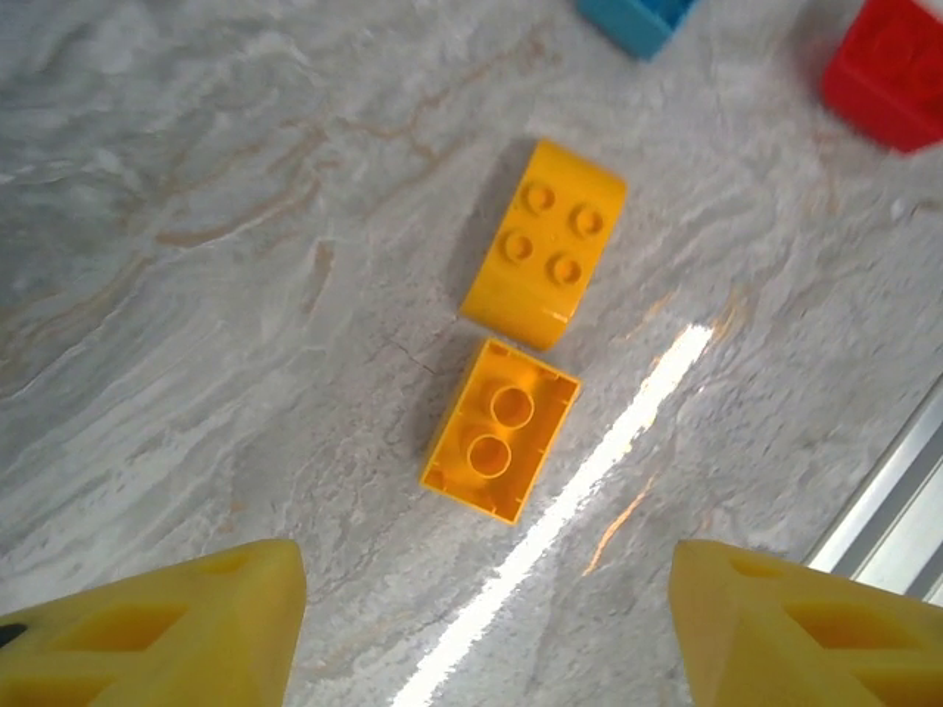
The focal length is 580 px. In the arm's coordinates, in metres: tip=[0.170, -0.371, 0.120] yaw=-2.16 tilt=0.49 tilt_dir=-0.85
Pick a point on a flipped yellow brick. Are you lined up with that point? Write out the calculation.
Flipped yellow brick: at (501, 430)
Where the gripper would land: (451, 479)
Error right in the image ≈ 0.016 m
Error up in the image ≈ 0.014 m
Image right, in the arm's axes = (cos(yaw), sin(yaw)) = (cos(-2.16), sin(-2.16)) = (-0.556, -0.831)
Image up, in the arm's axes = (-sin(yaw), cos(yaw)) = (0.831, -0.556)
Move = error right × image right + error up × image up = 0.016 × (-0.556, -0.831) + 0.014 × (0.831, -0.556) = (0.003, -0.021) m
Goal = tip + move = (0.170, -0.371) + (0.003, -0.021) = (0.173, -0.392) m
Length of the move = √(0.003² + (-0.021)²) = 0.021 m
Lined up (within 0.02 m)? 0.021 ≥ 0.02, so no
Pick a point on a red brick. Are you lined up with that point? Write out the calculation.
Red brick: at (892, 67)
Where the gripper would land: (451, 479)
Error right in the image ≈ 0.139 m
Error up in the image ≈ 0.128 m
Image right, in the arm's axes = (cos(yaw), sin(yaw)) = (cos(-2.16), sin(-2.16)) = (-0.556, -0.831)
Image up, in the arm's axes = (-sin(yaw), cos(yaw)) = (0.831, -0.556)
Move = error right × image right + error up × image up = 0.139 × (-0.556, -0.831) + 0.128 × (0.831, -0.556) = (0.029, -0.187) m
Goal = tip + move = (0.170, -0.371) + (0.029, -0.187) = (0.199, -0.558) m
Length of the move = √(0.029² + (-0.187)²) = 0.189 m
Lined up (within 0.02 m)? 0.189 ≥ 0.02, so no
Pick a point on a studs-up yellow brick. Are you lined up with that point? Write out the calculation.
Studs-up yellow brick: at (545, 243)
Where the gripper would land: (451, 479)
Error right in the image ≈ 0.028 m
Error up in the image ≈ 0.071 m
Image right, in the arm's axes = (cos(yaw), sin(yaw)) = (cos(-2.16), sin(-2.16)) = (-0.556, -0.831)
Image up, in the arm's axes = (-sin(yaw), cos(yaw)) = (0.831, -0.556)
Move = error right × image right + error up × image up = 0.028 × (-0.556, -0.831) + 0.071 × (0.831, -0.556) = (0.043, -0.063) m
Goal = tip + move = (0.170, -0.371) + (0.043, -0.063) = (0.213, -0.434) m
Length of the move = √(0.043² + (-0.063)²) = 0.076 m
Lined up (within 0.02 m)? 0.076 ≥ 0.02, so no
